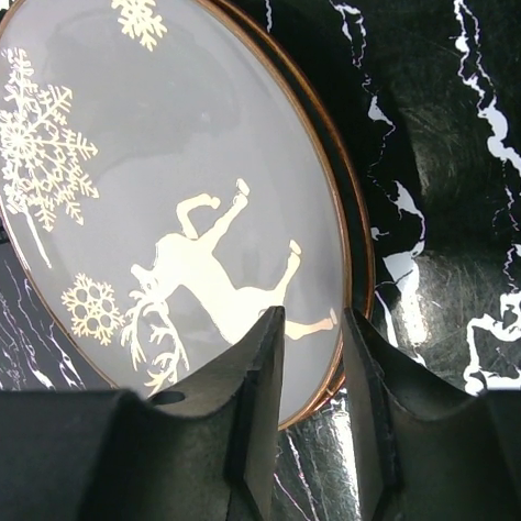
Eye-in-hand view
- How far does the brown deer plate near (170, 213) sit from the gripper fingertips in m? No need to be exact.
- 0.09 metres
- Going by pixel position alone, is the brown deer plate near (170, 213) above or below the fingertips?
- above
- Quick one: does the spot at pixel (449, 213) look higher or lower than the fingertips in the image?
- higher
